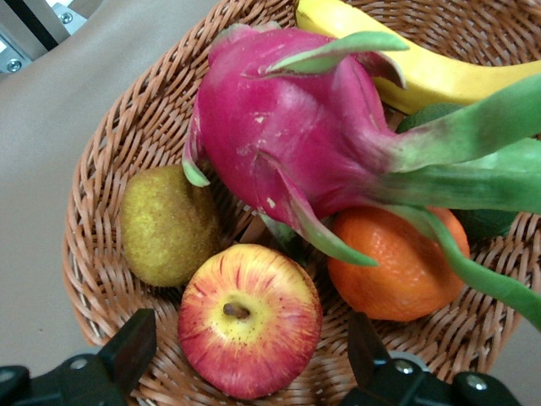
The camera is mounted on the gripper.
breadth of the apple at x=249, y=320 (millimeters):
67
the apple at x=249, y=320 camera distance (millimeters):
150
